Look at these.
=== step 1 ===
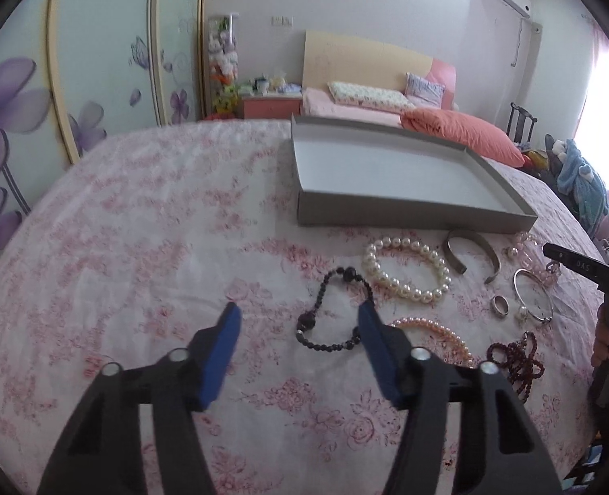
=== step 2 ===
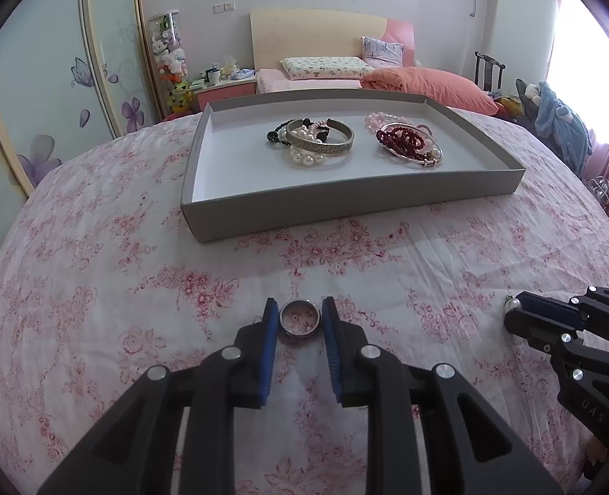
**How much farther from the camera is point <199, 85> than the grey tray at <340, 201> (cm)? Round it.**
Approx. 122 centimetres

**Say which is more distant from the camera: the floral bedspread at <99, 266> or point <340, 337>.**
The floral bedspread at <99, 266>

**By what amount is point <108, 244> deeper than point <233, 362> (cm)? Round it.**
Approx. 8 centimetres

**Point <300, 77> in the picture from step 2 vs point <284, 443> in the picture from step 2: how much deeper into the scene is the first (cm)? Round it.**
Approx. 129 centimetres

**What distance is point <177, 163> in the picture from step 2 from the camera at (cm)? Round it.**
Approx. 22 centimetres

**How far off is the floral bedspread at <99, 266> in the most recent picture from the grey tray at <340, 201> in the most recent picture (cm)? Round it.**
Approx. 19 centimetres

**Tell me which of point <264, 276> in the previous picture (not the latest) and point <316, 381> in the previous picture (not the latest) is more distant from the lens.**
Point <264, 276> in the previous picture (not the latest)

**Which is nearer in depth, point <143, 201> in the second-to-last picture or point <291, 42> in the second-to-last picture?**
Point <143, 201> in the second-to-last picture

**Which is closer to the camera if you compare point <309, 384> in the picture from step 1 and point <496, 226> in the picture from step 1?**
Point <309, 384> in the picture from step 1

